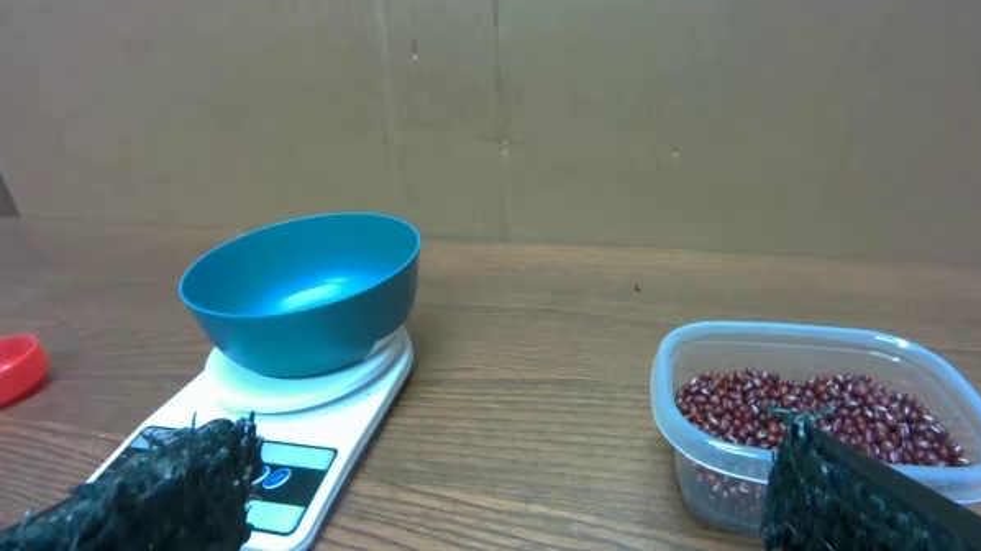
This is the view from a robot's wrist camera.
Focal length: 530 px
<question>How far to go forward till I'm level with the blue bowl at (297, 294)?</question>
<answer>32.1 centimetres.</answer>
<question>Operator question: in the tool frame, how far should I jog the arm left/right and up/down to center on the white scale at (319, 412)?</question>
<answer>Left by 13.4 centimetres / down by 17.0 centimetres.</answer>
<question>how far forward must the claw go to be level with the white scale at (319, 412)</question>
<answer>20.2 centimetres.</answer>
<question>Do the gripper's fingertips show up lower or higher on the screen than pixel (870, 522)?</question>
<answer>Higher.</answer>
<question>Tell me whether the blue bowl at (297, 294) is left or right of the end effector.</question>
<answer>Left.</answer>
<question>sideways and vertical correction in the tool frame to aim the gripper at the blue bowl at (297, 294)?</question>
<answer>Left by 19.1 centimetres / down by 14.7 centimetres.</answer>
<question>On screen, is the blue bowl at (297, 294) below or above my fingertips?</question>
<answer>Above.</answer>
